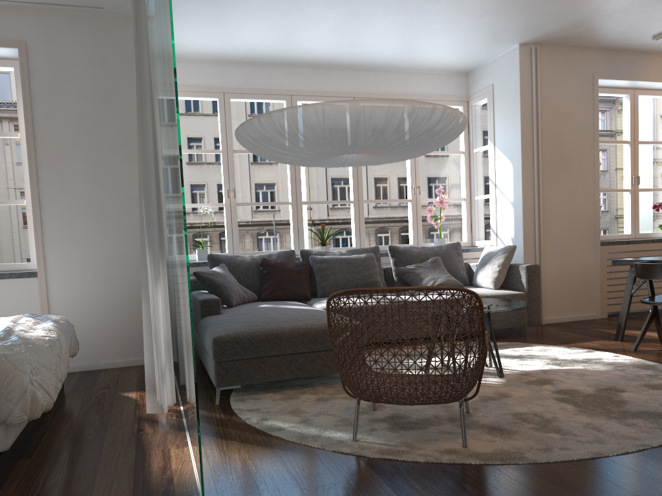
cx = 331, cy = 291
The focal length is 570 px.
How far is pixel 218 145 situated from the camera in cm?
5933

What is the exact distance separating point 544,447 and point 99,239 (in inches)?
143

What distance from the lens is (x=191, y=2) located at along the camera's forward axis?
433 centimetres

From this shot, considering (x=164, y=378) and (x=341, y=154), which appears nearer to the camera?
(x=164, y=378)

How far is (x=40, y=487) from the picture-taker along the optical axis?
2252 mm

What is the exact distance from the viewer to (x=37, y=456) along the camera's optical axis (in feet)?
8.56

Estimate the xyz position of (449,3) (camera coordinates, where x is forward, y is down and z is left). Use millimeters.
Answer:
(4570, -2300, -948)

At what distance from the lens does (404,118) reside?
305 cm

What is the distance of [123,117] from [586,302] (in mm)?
4827

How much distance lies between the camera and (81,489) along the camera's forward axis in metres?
2.21

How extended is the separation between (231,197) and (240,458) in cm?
375

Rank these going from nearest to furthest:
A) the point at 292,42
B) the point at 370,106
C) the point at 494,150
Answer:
the point at 370,106 → the point at 292,42 → the point at 494,150

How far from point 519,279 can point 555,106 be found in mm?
1923

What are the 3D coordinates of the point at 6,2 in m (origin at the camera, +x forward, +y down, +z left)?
(4.18, -2.11, 2.37)

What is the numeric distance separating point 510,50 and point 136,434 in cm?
507

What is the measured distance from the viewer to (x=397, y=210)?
54934 mm

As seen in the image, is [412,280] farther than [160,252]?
Yes

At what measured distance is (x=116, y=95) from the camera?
4522 millimetres

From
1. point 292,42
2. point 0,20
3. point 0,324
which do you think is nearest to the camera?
point 0,324

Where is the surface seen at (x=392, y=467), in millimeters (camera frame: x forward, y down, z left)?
(2286, 708, -247)

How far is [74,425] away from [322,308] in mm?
2120

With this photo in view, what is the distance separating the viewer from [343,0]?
443 cm

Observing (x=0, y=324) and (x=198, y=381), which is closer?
(x=0, y=324)
